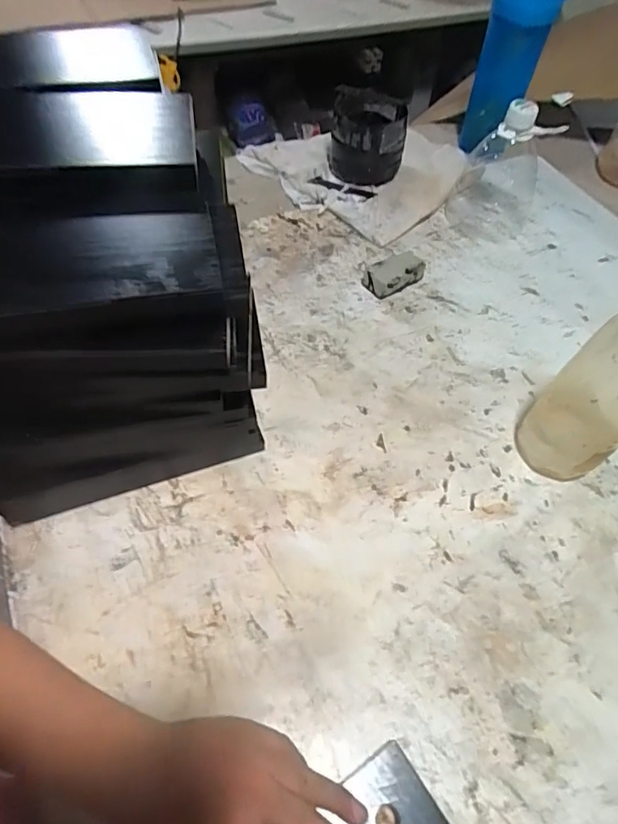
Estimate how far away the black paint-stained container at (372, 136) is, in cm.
68.1
